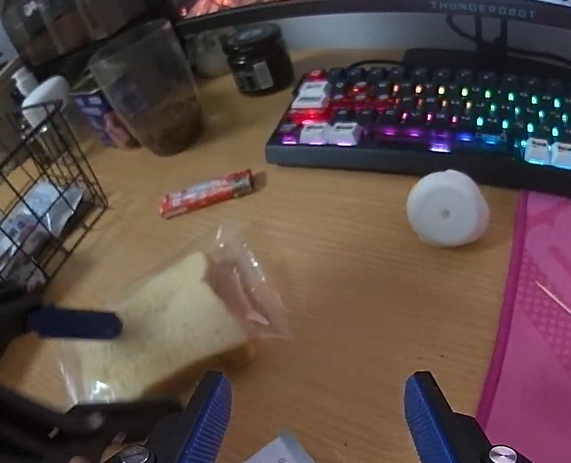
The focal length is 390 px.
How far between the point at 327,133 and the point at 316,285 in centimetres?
12.2

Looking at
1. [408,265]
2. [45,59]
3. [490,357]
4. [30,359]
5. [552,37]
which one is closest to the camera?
[490,357]

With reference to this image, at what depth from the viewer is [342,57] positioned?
430 millimetres

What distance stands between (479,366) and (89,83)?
0.481m

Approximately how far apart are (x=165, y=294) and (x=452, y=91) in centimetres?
24.7

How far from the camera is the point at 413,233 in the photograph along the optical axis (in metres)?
0.233

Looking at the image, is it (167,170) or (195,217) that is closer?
(195,217)

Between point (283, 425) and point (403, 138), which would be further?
point (403, 138)

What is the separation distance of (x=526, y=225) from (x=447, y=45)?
27.0 centimetres

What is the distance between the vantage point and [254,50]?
369 mm

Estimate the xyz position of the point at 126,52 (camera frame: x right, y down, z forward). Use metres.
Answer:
(-0.135, -0.154, 0.292)

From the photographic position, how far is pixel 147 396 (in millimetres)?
192

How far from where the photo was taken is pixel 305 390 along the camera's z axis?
18.8cm

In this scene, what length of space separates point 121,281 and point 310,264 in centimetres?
14.6

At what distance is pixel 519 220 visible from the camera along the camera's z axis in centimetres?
21.4

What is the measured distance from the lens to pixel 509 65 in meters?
0.330

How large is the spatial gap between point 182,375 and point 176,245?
116mm

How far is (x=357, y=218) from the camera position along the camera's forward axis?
25.4 cm

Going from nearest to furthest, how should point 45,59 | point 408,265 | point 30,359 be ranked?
point 408,265 → point 30,359 → point 45,59

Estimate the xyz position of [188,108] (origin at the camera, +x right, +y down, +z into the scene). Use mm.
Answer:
(-92, -118, 356)

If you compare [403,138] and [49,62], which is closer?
[403,138]

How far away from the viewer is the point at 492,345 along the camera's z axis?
0.568ft

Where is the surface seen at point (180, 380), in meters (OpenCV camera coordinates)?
(-0.057, 0.078, 0.196)
